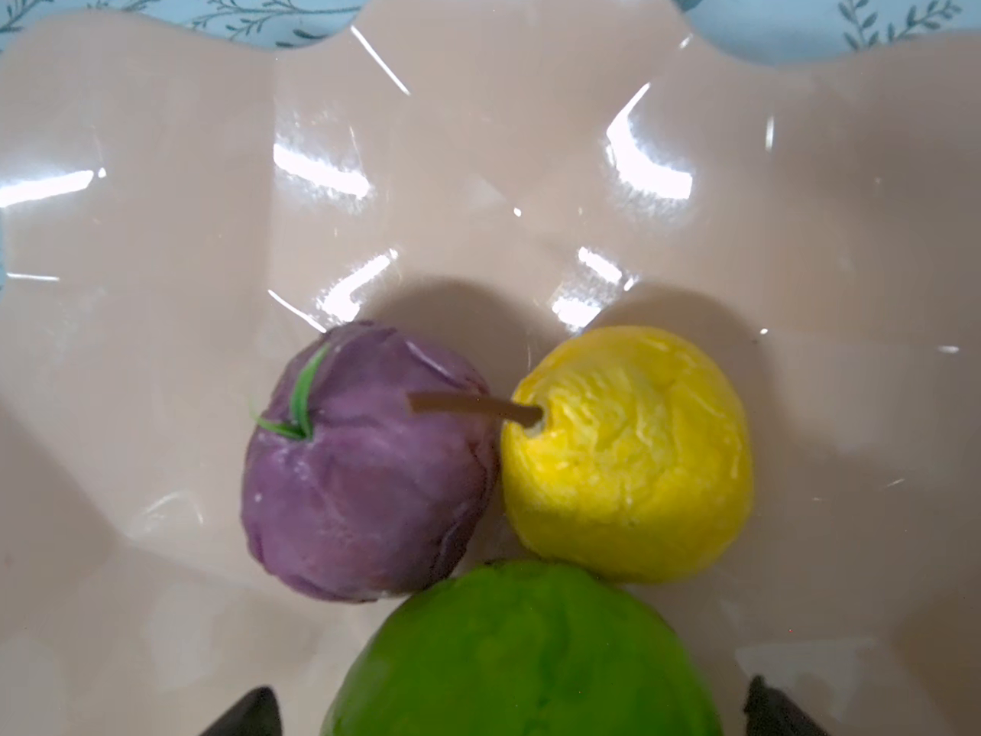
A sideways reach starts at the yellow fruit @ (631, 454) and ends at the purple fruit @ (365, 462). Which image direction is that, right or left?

Left

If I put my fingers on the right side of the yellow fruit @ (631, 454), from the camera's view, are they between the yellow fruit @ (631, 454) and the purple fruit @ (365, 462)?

No

